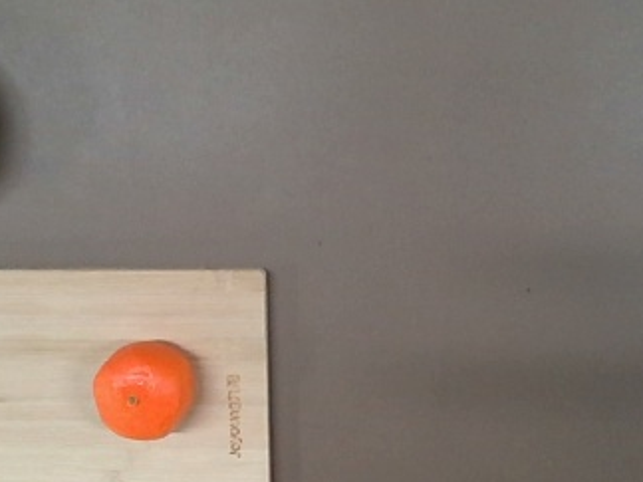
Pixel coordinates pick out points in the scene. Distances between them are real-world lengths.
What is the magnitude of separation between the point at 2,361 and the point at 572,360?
18.05 inches

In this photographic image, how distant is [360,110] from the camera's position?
1.953 ft

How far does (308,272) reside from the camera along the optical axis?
609 millimetres

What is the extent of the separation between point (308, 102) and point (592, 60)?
0.699 ft

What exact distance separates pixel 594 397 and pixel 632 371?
0.036 metres

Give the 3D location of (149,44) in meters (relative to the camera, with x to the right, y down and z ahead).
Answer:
(-0.131, -0.148, 0.597)

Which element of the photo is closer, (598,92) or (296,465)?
(598,92)

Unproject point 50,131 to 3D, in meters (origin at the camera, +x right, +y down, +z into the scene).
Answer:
(-0.212, -0.084, 0.607)

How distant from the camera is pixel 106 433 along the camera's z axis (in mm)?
617

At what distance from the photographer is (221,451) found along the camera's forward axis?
61.5 centimetres

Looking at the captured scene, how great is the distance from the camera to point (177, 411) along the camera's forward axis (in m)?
0.565

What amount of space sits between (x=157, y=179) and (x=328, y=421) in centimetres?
23.7

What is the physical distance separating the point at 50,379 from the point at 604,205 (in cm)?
45.9

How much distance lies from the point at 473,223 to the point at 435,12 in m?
0.159

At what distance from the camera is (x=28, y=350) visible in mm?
612

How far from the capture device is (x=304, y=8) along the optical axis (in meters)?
0.589

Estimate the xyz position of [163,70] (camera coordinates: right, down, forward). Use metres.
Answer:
(-0.120, -0.129, 0.598)

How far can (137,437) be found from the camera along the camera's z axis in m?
0.566

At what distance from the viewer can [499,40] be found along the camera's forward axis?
58.6 centimetres
